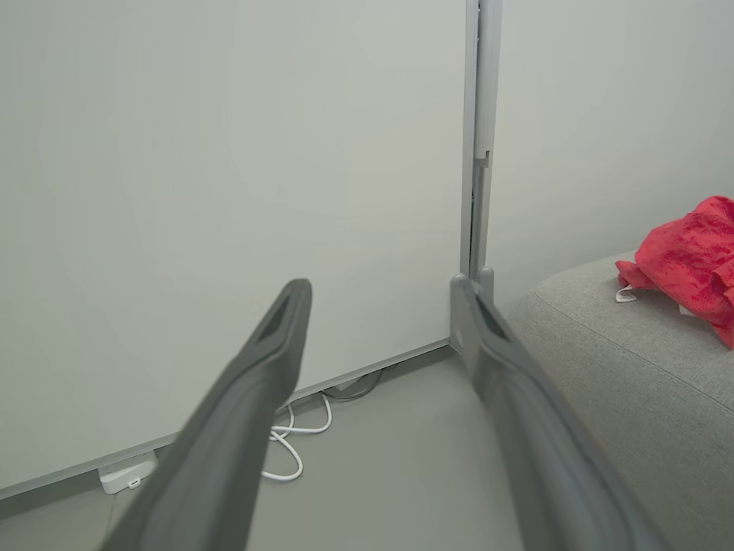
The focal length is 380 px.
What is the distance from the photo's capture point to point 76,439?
650 millimetres

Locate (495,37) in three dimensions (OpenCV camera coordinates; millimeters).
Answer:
(239, -446, 661)

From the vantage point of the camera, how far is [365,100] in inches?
24.50

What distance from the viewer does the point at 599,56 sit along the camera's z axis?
0.759m

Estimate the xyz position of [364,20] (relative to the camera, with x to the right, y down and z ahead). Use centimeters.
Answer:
(-0.4, -40.4, 57.5)

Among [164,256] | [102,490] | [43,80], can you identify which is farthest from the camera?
[102,490]

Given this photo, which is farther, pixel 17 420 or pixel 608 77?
pixel 608 77

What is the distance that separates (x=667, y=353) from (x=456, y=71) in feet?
1.850

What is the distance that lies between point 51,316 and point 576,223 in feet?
3.570

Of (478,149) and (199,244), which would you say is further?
(478,149)

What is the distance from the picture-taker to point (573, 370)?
0.451 metres

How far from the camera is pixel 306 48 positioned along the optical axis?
1.843 ft

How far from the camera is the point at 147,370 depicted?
65.4 cm

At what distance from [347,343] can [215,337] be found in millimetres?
255

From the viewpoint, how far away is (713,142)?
39.43 inches

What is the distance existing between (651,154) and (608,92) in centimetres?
26.8

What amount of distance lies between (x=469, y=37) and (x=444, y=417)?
29.28 inches

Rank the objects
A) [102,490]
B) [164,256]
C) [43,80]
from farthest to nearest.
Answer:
1. [102,490]
2. [164,256]
3. [43,80]

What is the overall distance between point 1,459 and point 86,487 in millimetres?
154

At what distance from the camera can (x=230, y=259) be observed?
0.638 m

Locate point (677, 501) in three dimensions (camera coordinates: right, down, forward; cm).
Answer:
(30.7, 22.5, 34.1)

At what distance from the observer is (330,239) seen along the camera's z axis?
692 mm
